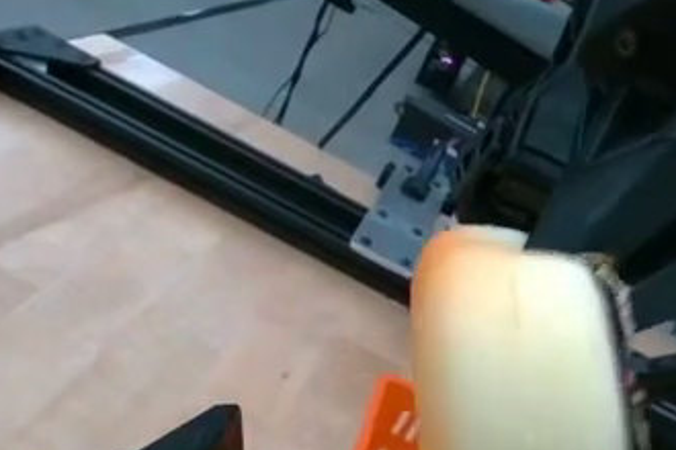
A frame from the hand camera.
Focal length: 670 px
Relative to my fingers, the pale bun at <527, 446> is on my right.
